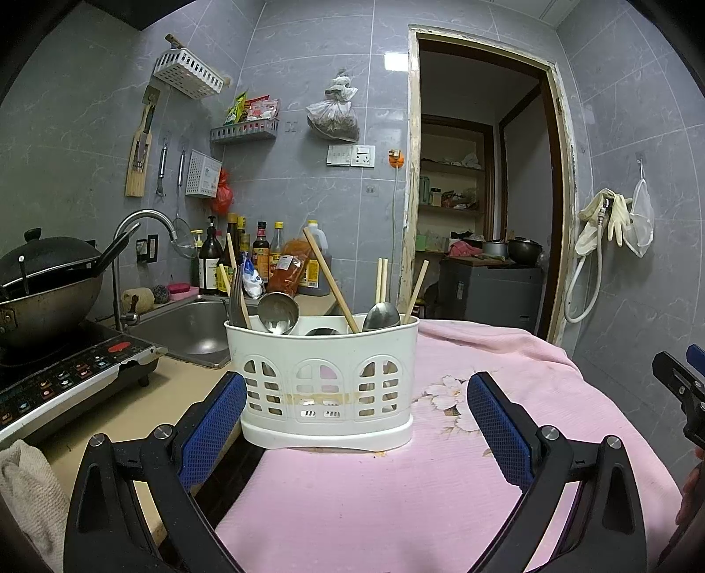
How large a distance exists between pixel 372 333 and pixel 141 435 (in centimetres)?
26.8

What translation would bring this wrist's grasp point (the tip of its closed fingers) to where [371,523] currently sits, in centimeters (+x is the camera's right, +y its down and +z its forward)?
(1.4, 13.7, 2.2)

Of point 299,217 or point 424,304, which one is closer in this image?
point 299,217

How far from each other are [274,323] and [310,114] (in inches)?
32.63

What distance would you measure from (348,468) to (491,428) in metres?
0.184

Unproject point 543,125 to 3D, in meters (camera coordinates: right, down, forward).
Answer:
(1.147, -1.038, 1.076)

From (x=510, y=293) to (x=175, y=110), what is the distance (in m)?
1.689

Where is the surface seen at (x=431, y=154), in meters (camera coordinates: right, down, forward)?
(0.673, -1.243, 2.054)

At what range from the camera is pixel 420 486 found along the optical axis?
0.628 feet

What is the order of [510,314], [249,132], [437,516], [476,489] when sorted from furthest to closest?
[510,314], [249,132], [476,489], [437,516]

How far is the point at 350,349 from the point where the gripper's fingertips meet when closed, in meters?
0.091

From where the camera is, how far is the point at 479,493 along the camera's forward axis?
6.77 inches

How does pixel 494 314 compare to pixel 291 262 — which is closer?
pixel 291 262

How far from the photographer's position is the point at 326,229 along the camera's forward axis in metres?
0.945

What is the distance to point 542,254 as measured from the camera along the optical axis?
1252mm

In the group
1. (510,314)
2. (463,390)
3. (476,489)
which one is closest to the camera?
(476,489)

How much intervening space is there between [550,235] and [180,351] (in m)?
1.747

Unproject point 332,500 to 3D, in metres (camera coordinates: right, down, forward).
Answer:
(-0.017, 0.166, 0.175)

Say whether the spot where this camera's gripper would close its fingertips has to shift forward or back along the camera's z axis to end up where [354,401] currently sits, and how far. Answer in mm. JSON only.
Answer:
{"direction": "forward", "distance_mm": 99}

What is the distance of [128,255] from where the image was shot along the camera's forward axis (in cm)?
55.0

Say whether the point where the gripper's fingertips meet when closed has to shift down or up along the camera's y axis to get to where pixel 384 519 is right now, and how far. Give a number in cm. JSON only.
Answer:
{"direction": "down", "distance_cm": 13.6}

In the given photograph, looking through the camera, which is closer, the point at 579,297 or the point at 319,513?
the point at 319,513

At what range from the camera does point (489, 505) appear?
0.156 meters

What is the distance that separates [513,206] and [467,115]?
915 mm

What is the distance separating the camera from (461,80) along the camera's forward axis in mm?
1502

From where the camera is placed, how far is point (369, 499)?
7.04 inches

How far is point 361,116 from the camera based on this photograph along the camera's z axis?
2.783ft
